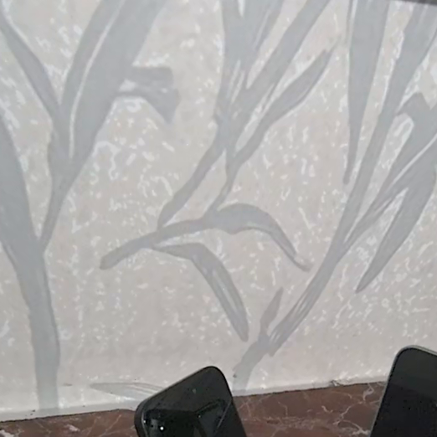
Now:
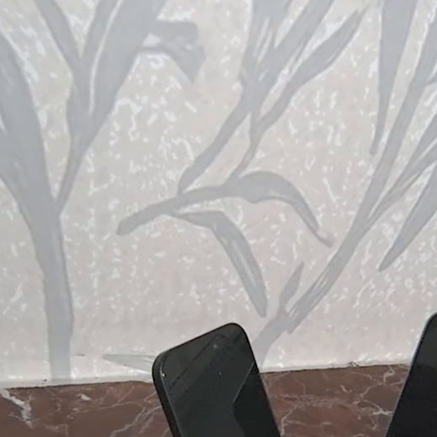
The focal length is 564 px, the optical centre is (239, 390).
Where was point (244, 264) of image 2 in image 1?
[224, 291]
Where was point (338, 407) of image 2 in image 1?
[319, 428]
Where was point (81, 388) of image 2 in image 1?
[69, 418]
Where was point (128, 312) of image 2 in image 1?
[113, 342]
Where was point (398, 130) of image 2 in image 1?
[370, 159]
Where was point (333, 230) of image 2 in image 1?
[310, 256]
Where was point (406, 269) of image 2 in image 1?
[382, 290]
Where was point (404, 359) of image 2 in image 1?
[382, 377]
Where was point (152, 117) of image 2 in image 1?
[131, 157]
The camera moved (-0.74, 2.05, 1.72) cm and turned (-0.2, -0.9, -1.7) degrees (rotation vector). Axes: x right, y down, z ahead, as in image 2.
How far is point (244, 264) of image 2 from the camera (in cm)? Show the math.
Match in image 1: (224, 291)
Lens distortion: small, but non-square pixels can throw off triangulation
Estimated depth ≈ 55.9 cm
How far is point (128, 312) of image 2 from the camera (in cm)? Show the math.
Match in image 1: (113, 342)
Lens distortion: small, but non-square pixels can throw off triangulation
Estimated depth ≈ 54.9 cm
